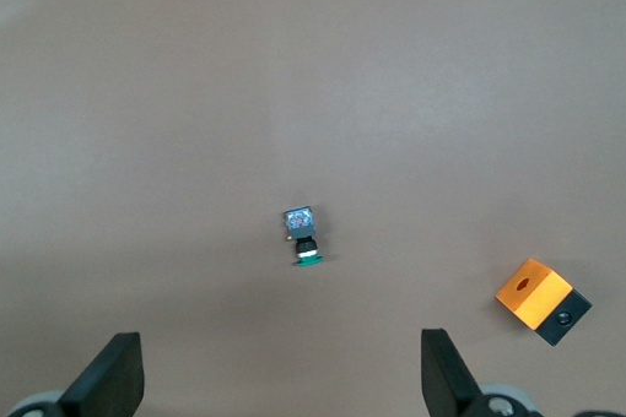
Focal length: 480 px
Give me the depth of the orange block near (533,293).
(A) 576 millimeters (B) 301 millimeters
A
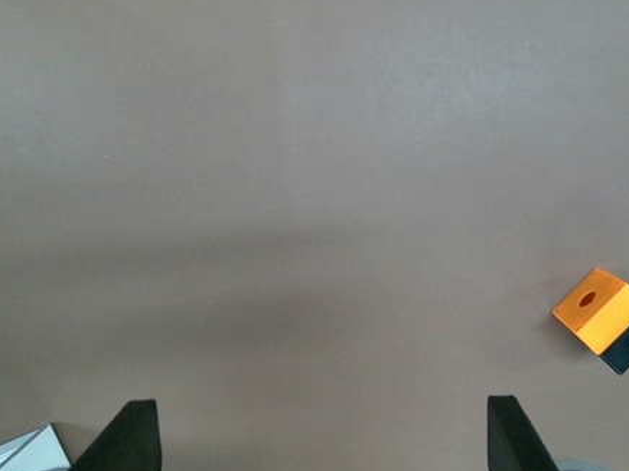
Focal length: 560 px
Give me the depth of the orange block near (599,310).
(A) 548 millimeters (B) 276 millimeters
A
